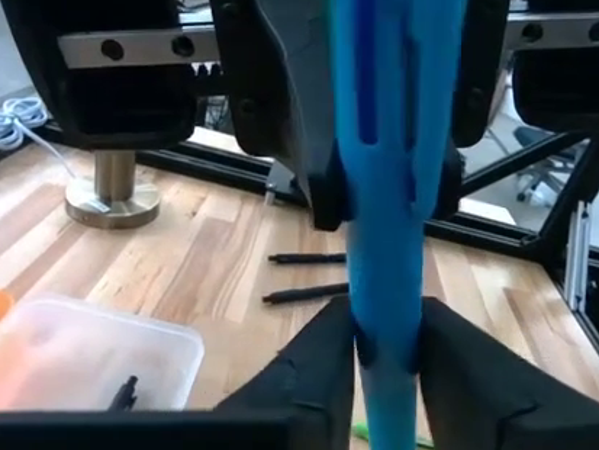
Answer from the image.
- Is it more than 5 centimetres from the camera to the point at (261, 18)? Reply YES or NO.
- YES.
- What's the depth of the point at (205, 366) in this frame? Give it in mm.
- Approx. 386 millimetres.
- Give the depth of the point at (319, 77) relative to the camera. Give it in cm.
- Approx. 9.3 centimetres.
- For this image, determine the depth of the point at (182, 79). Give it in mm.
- Approx. 158 millimetres.
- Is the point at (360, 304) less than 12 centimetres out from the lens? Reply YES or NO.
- YES.
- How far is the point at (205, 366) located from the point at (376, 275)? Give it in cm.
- Approx. 33.2 centimetres.
